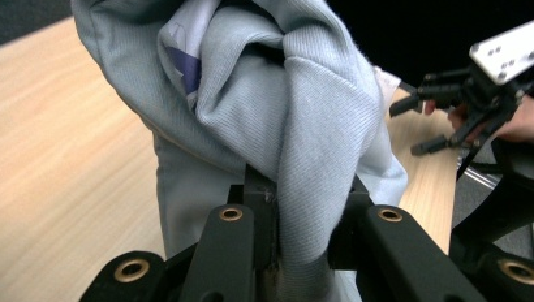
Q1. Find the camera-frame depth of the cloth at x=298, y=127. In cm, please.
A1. 7.7cm.

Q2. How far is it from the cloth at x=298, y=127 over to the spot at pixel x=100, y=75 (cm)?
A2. 38.2cm.

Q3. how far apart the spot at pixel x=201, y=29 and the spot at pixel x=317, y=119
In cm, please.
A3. 4.8cm.

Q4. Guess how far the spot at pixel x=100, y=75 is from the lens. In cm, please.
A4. 37.0cm.

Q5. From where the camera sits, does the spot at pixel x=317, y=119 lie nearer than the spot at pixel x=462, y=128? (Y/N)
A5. Y.

